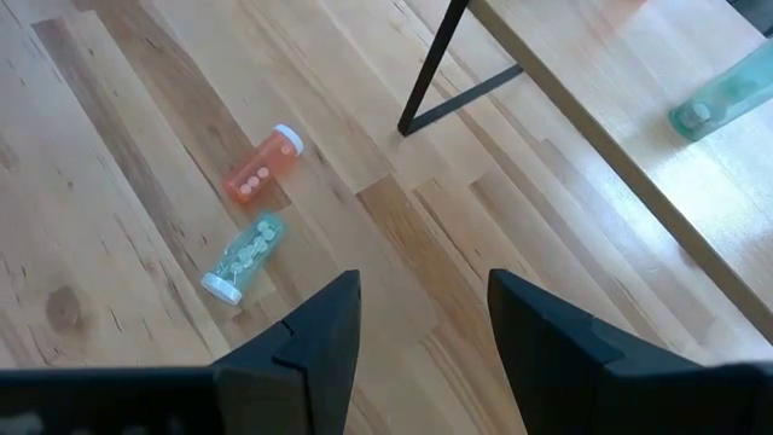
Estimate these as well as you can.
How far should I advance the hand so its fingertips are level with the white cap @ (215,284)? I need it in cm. 11.4
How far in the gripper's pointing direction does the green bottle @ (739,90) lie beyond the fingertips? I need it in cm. 13.2
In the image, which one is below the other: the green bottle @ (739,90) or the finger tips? the finger tips
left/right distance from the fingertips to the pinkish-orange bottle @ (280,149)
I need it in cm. 9.9 to the left
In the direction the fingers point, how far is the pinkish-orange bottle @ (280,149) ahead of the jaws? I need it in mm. 206
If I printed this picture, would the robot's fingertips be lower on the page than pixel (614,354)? no
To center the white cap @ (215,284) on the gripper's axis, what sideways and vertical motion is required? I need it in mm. 121 to the left, 66 down
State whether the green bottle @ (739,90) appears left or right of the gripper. right
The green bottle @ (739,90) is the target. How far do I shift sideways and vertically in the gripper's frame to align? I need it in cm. 18.1 to the right, 4.8 up
